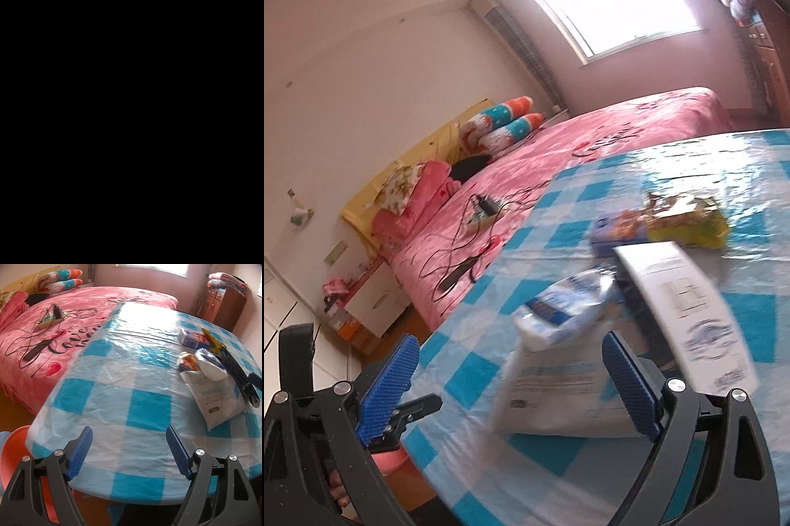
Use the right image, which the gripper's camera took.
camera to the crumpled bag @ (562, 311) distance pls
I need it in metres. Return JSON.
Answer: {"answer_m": 0.171}
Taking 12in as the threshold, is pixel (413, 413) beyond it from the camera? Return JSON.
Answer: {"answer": false}
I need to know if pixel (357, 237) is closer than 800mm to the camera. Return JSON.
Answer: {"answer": false}
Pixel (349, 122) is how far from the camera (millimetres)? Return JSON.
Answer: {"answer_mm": 1569}
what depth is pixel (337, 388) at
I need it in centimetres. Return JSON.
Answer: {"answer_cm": 5.8}
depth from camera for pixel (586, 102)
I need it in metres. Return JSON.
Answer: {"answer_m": 2.381}
